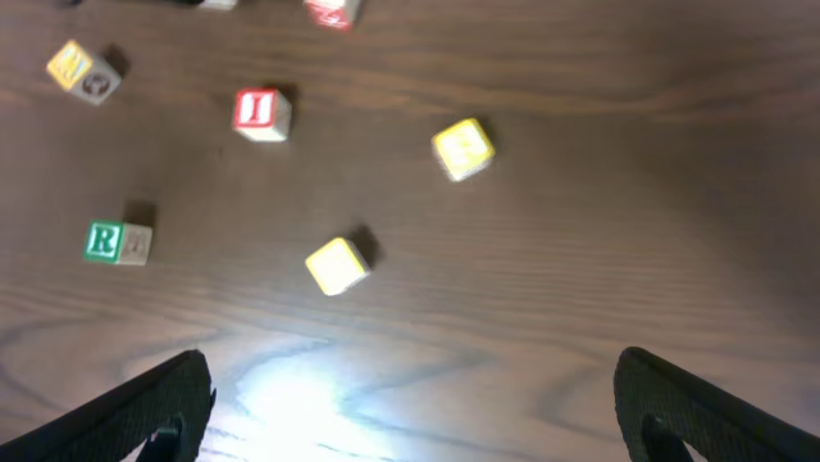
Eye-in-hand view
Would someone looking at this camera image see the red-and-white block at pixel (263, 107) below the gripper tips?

No.

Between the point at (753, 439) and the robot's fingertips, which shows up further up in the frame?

The robot's fingertips are further up in the frame.

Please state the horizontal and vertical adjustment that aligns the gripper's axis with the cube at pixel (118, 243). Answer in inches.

To center the cube at pixel (118, 243) on the tool axis, the gripper moves 8.5 in left and 2.6 in down.

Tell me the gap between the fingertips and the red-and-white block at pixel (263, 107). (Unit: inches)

The distance from the fingertips to the red-and-white block at pixel (263, 107) is 10.5 in.

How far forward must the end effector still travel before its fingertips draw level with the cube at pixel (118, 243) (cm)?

The gripper's remaining advance to be level with the cube at pixel (118, 243) is 20.0 cm.

